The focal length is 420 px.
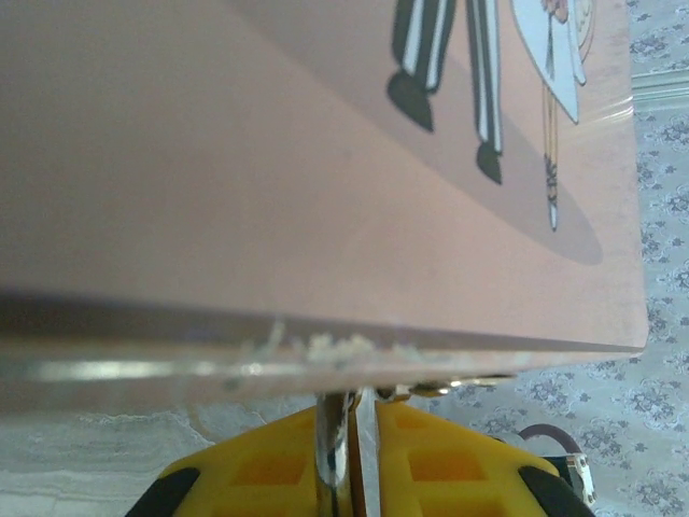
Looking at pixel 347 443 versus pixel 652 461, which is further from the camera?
pixel 652 461

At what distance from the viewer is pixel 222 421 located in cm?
17.8

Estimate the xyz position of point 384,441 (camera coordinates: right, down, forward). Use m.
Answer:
(0.006, 0.030, 0.069)

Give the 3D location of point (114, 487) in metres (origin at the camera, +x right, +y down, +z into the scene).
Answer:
(-0.073, 0.071, 0.130)

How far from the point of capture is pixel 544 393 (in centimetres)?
61.3

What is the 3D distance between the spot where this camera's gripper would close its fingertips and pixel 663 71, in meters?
0.80

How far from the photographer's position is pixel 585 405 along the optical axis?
1.941ft

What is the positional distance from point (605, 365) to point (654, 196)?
0.27m

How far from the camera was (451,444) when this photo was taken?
0.225 ft

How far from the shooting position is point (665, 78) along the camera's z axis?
649mm

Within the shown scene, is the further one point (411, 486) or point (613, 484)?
point (613, 484)

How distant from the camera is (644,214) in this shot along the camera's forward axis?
63.1cm

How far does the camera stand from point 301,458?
67 mm

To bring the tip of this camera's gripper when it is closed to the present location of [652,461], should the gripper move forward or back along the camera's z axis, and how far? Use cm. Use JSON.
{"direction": "forward", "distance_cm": 45.5}

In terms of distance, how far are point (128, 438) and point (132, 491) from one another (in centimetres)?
1.8

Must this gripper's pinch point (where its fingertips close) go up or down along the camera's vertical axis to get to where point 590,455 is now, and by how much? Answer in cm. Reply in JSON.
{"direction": "down", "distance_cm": 23.4}

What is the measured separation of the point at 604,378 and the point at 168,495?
0.68 m

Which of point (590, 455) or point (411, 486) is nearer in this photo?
point (411, 486)

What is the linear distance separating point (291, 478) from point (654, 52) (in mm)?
787

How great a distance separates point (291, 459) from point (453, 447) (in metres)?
0.03

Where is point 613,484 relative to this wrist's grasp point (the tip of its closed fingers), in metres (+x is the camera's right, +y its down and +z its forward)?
(0.350, 0.265, 0.463)

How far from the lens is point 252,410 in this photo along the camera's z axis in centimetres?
19.8

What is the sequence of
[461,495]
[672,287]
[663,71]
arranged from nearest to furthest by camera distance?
1. [461,495]
2. [672,287]
3. [663,71]

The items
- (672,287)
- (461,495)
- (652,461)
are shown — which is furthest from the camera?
(672,287)

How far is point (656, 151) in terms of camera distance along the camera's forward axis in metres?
0.65

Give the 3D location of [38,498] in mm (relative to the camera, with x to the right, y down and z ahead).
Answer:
(-81, 62, 109)

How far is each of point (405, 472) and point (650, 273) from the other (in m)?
0.69
